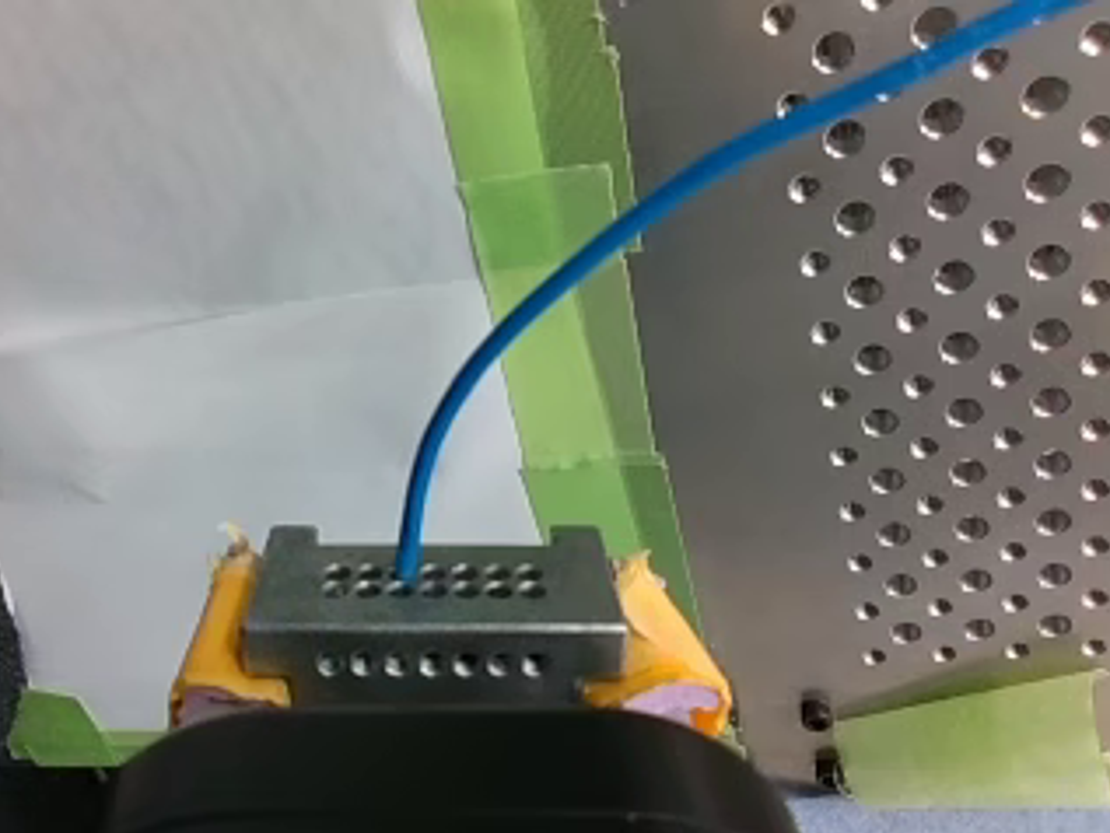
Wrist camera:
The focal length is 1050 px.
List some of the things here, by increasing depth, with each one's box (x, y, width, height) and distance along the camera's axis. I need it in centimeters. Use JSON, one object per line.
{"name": "green tape", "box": [420, 0, 214, 210], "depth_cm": 25.2}
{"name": "green tape", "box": [462, 164, 193, 305], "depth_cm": 29.9}
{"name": "green tape", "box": [522, 455, 175, 165], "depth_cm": 32.1}
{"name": "green tape", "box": [105, 732, 60, 31], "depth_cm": 49.6}
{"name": "green tape", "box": [11, 690, 108, 76], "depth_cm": 50.4}

